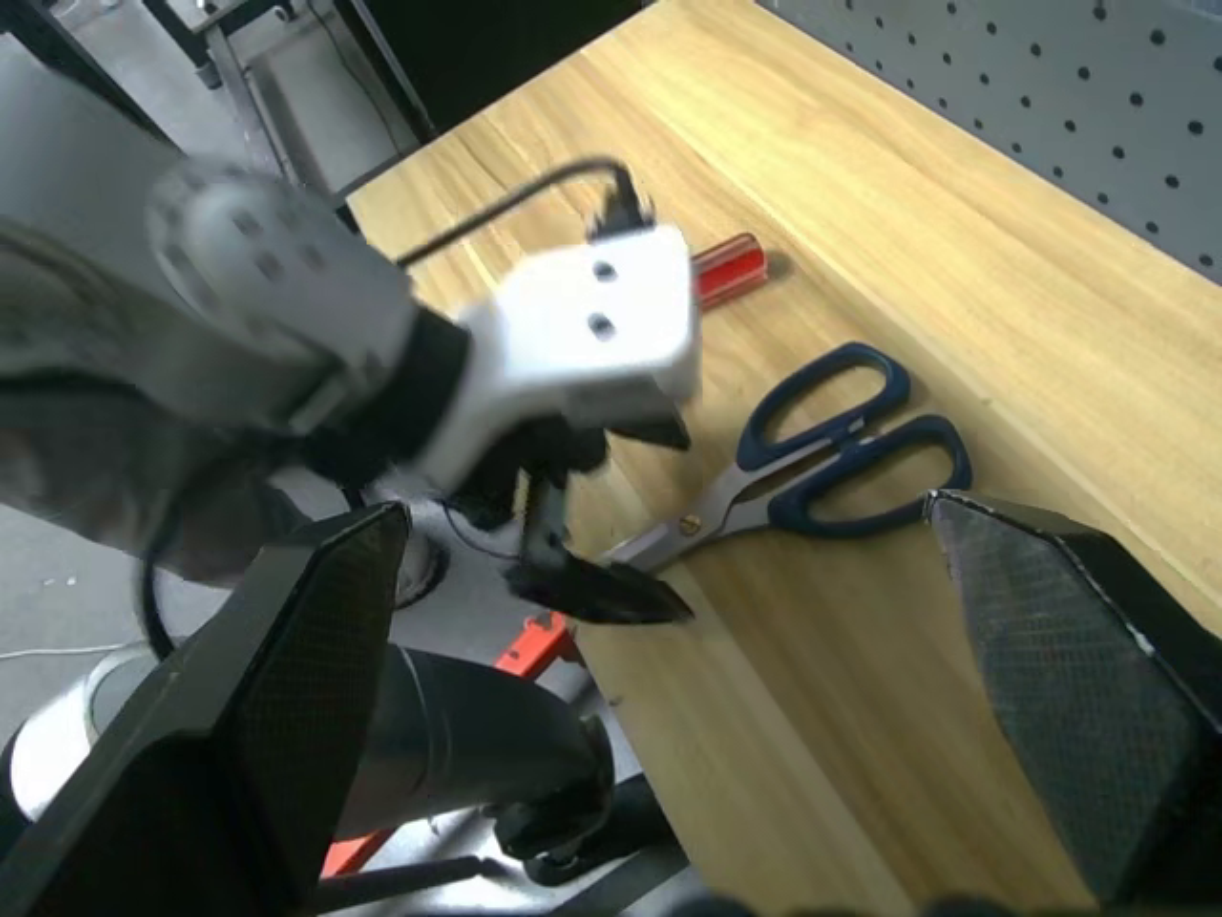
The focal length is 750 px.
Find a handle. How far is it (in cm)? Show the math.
Pixel: (757, 449)
Edges: (737, 455), (895, 361)
Size in pixels = √((895 − 737)² + (455 − 361)²) = 184 px
Real size ≈ 7.6 cm
Depth = focal length × real size / size in pixels = 750 × 7.6 / 184 = 31.0 cm
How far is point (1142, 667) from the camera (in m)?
0.064
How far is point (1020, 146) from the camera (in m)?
0.335
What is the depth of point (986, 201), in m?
0.341
